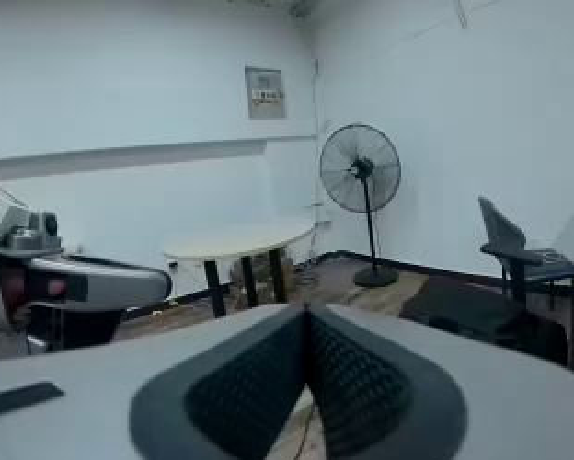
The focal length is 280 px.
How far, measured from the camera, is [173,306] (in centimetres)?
250.1

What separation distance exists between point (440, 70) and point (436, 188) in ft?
3.173

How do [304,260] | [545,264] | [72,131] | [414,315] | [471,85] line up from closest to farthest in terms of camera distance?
[414,315] → [545,264] → [471,85] → [72,131] → [304,260]

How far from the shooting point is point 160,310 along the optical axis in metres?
2.441

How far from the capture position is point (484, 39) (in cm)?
136.2

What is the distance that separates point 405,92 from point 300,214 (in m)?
1.657

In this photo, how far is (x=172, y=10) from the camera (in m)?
1.980

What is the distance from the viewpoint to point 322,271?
9.653 ft

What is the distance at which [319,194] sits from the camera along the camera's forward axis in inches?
122.57

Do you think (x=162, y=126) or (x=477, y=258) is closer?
(x=477, y=258)

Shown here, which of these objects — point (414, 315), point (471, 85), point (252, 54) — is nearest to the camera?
point (414, 315)

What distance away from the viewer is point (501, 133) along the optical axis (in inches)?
59.72

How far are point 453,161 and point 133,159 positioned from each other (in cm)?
263.1

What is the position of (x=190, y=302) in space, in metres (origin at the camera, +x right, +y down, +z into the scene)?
(-0.896, 0.693, 2.582)

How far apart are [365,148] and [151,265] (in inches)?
84.06

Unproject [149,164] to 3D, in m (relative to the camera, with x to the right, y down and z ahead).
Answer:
(-1.194, -0.524, 2.237)

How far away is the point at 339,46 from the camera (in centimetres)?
247.8

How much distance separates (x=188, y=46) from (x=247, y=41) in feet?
2.093

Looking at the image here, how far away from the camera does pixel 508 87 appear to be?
1363 millimetres

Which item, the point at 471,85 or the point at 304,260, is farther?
the point at 304,260

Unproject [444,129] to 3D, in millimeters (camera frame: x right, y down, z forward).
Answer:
(1244, -753, 1870)

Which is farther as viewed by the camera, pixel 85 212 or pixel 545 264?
pixel 85 212

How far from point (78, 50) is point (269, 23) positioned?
1952 mm
